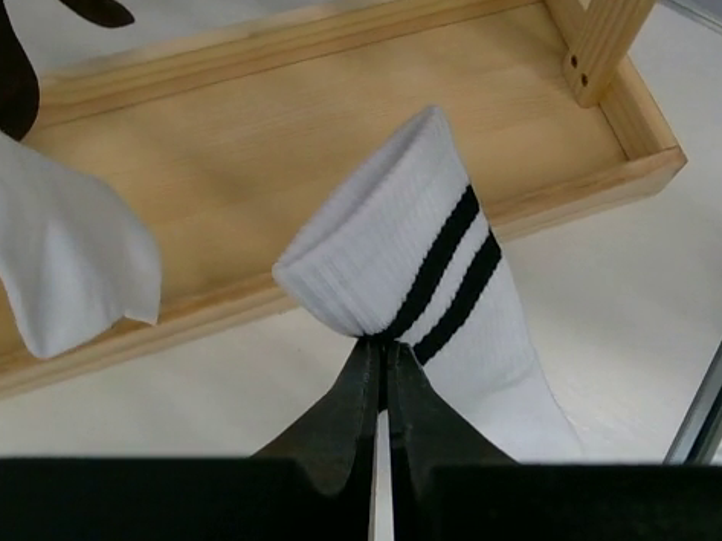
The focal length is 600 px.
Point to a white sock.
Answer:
(43,242)

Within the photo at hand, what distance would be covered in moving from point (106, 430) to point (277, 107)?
0.294 metres

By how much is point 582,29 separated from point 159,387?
43.4 centimetres

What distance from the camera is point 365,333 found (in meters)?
0.141

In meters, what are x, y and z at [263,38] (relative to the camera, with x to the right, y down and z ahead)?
(-0.082, -0.197, 0.512)

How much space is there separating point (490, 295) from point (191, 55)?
41.9cm

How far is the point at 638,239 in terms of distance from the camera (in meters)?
0.480

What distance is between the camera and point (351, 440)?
8.3cm

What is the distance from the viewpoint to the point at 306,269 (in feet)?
0.421

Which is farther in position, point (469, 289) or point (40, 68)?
point (40, 68)

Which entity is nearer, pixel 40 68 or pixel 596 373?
pixel 596 373

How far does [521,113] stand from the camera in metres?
0.515

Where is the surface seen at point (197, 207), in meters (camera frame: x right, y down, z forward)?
(-0.132, -0.051, 0.493)

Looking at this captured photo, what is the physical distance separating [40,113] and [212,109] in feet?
0.455

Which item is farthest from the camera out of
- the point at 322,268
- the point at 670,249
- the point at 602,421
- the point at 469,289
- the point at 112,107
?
the point at 112,107

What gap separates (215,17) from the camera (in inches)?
22.41

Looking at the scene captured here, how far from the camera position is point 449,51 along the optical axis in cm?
54.1

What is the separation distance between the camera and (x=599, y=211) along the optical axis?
48.4 cm
